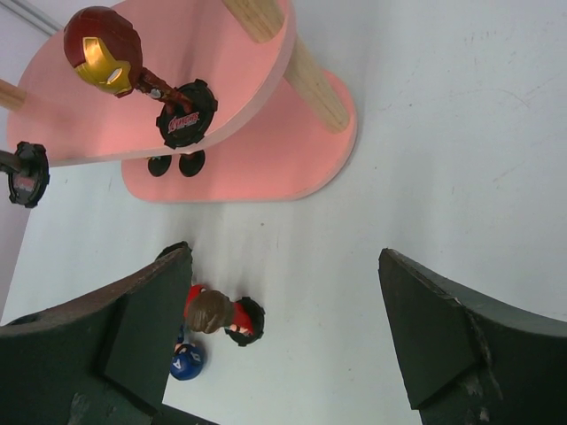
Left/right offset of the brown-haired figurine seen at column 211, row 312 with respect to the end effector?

Left: 8 centimeters.

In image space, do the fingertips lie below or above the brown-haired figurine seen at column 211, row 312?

Above.

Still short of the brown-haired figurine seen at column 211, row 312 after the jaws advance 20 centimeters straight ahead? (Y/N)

N.

